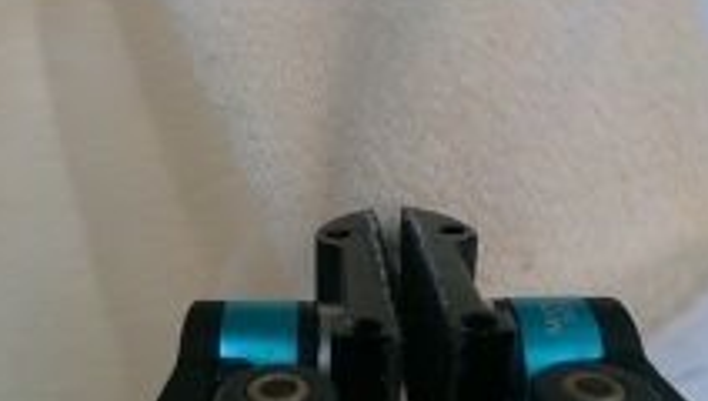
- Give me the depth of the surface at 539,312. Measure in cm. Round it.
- Somewhere near 9 cm.
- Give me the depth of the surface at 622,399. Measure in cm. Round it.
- Somewhere near 7 cm.
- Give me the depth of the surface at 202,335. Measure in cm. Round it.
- Somewhere near 8 cm.
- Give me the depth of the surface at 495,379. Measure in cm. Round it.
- Somewhere near 8 cm.
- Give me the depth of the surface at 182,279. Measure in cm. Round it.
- Somewhere near 16 cm.
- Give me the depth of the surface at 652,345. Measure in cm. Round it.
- Somewhere near 16 cm.
